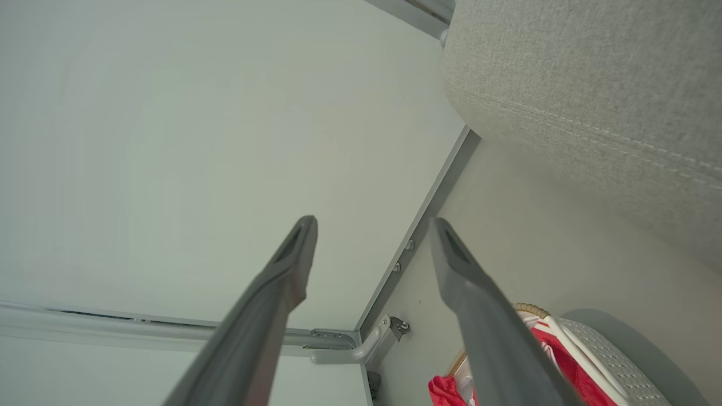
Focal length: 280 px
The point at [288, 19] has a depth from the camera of 52.5 centimeters.
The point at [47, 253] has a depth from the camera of 65.2 centimeters.
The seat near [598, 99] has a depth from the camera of 16.5 centimeters.
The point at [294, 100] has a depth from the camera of 59.9 centimeters.
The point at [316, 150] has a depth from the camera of 66.3 centimeters.
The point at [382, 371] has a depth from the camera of 93.7 centimeters.
